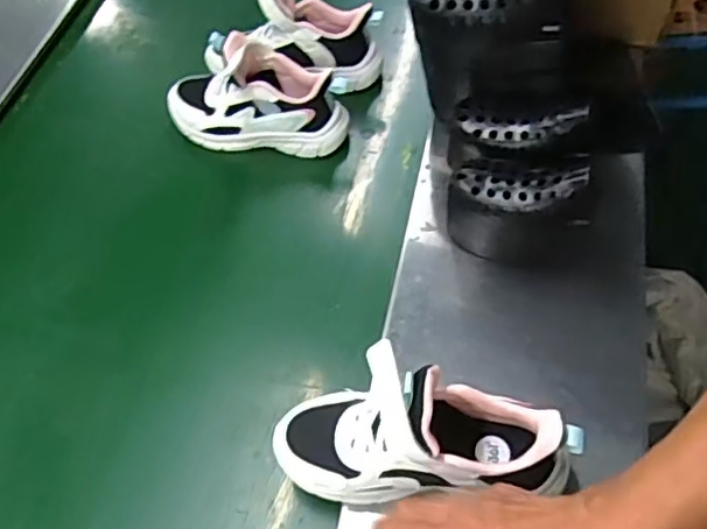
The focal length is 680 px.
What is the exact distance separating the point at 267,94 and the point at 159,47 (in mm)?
302

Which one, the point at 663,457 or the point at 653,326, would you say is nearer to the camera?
the point at 663,457

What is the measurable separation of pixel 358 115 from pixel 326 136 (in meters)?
0.186

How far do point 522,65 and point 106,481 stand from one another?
0.552m

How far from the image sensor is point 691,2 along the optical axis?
1.101 meters

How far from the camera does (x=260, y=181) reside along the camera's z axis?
2.691ft

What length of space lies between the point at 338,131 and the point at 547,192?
0.945ft

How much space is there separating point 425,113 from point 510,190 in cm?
29.0

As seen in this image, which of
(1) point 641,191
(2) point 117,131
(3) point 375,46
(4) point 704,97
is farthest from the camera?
(4) point 704,97

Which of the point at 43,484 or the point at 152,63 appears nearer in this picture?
the point at 43,484

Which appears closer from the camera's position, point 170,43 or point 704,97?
point 170,43

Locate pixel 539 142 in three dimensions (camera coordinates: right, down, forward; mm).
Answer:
(177, -117, 655)

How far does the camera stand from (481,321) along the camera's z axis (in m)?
0.675

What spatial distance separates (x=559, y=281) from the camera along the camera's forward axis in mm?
691

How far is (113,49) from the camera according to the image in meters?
0.960

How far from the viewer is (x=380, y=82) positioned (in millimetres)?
885

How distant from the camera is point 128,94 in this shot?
3.150 ft

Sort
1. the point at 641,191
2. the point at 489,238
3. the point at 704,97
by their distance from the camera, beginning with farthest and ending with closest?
the point at 704,97 > the point at 641,191 > the point at 489,238

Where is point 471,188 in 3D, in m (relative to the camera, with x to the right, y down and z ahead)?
(0.108, -0.071, 0.629)

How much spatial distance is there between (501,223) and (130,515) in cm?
42.3

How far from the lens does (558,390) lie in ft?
2.069

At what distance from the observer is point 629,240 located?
70.3cm

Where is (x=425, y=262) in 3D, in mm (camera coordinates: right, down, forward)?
(73, -2, 706)
